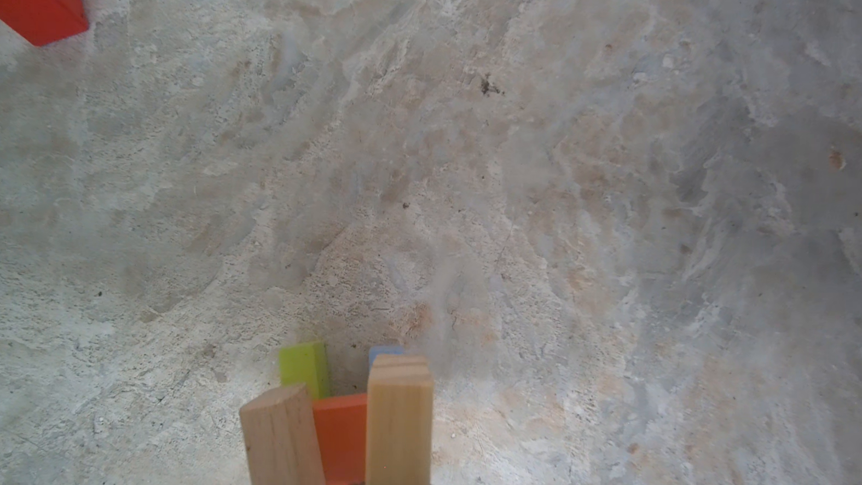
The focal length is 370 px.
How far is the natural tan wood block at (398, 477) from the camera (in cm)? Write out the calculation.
Actual size ≈ 1.4 cm
Opposite edges: (366, 476), (429, 478)
Size in the image = √((429 - 366)² + (478 - 476)²) = 63 px
Distance = focal length × actual size / size in the image = 370 × 1.4 / 63 = 8.2 cm
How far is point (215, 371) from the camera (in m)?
0.180
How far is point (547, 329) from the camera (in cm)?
17.9
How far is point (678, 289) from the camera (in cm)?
17.9
